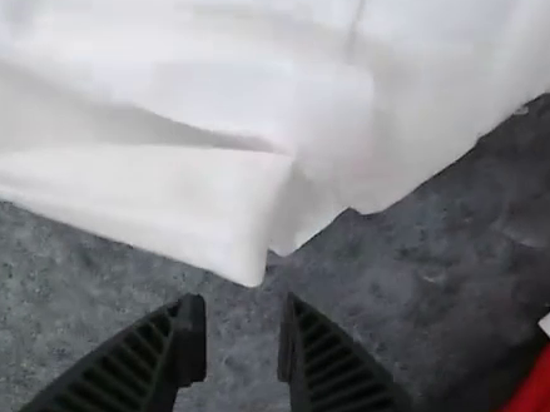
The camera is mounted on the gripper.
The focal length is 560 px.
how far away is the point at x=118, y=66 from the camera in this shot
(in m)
0.145 m
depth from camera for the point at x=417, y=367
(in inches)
8.1 in
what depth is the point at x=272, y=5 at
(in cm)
14.3 cm
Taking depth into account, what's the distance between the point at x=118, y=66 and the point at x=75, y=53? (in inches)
0.4 in
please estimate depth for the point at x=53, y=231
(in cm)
17.8 cm
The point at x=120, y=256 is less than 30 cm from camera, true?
yes
